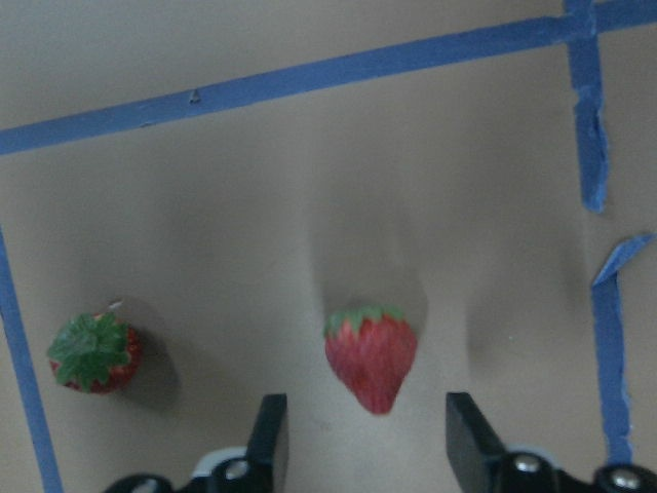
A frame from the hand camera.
You're looking through the wrist camera. How would you move to aim straight at the small red strawberry at 371,343? I need it in m. Return JSON. Positive means right and down.
Answer:
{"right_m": 0.002, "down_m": -0.024}
From where this photo was taken, how far away is the small red strawberry at 371,343? I need it in m. Return JSON.
Answer:
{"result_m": 0.166}
